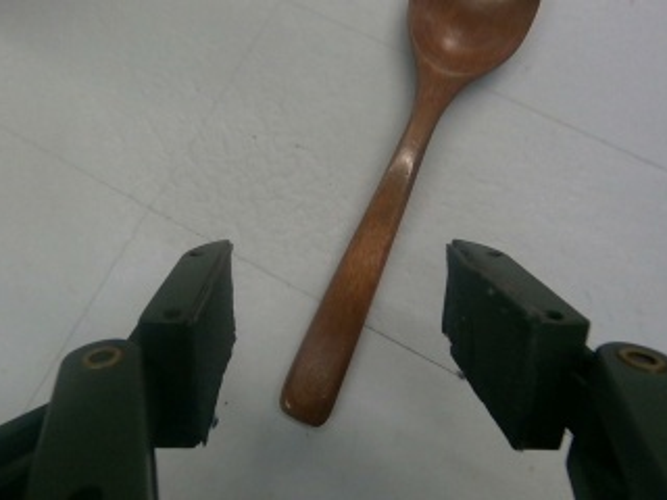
Distance of the spot at (117, 230) from the lens? Report lengths in centimeters. Leave out the unit. Answer: 14.8
What's the camera's distance to the spot at (590, 215)? Report lengths in centimeters. Leave out the unit. Answer: 15.7
How far are the spot at (503, 473) and the spot at (88, 305) from each other? Report lengths in centimeters. Leave out the unit. Answer: 14.1
What's the 3D distance the spot at (21, 294) to the spot at (117, 230)? Report lengths in centimeters. Leave out the unit. Answer: 3.8
What's the camera's distance to the spot at (503, 473)? Report lengths in centimeters. Leave out the unit. Answer: 14.1
From where this photo was taken, how far away is the spot at (357, 234)? Report lengths in centimeters. Leave out the unit. Answer: 14.6
What's the range from the camera to the spot at (647, 307)? Report lengths in centimeters. Leave out the unit. Answer: 15.2
Depth estimate for the spot at (21, 294), please. Report lengths in centimeters. Leave out the unit. Answer: 14.3
